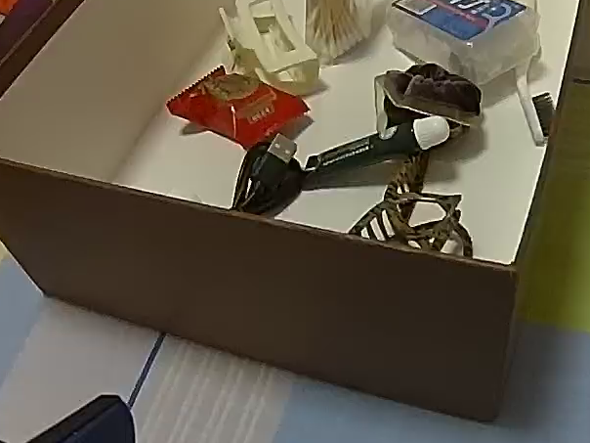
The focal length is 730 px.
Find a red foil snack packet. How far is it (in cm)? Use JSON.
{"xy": [239, 107], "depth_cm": 40.1}
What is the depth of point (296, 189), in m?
0.39
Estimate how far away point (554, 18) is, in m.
0.47
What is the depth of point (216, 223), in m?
0.25
